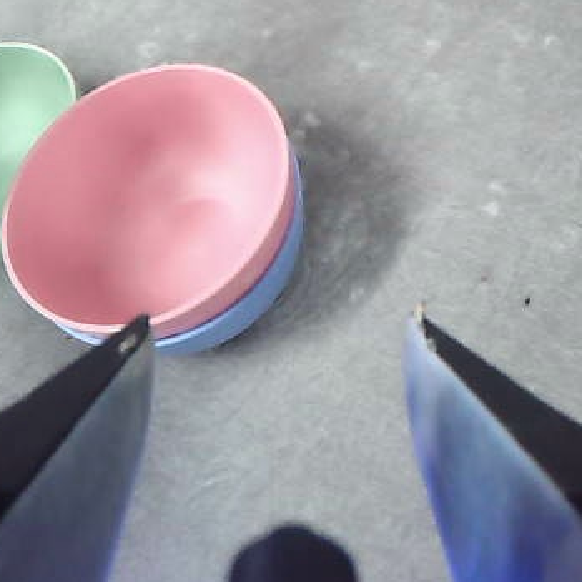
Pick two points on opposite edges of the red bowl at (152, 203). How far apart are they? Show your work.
Real span ≈ 14.5 cm
Edge pixels: (9, 201), (293, 201)
Apparent span = 293 - 9 = 284 px
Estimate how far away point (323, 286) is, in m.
0.408
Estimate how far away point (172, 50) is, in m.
0.533
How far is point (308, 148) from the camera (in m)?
0.457
